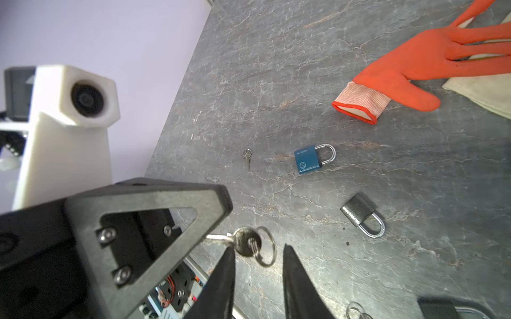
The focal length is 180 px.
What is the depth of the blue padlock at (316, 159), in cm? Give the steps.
Actual size ~ 3.6 cm
Opposite edges: (312, 145), (319, 168)
Apparent size = sqrt((319 - 312)**2 + (168 - 145)**2) = 24 px
Distance from the camera = focal length * actual size / apparent size = 180 * 3.6 / 24 = 27.0 cm
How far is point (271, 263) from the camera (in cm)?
28.1
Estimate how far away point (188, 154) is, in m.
0.478
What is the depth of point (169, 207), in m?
0.096
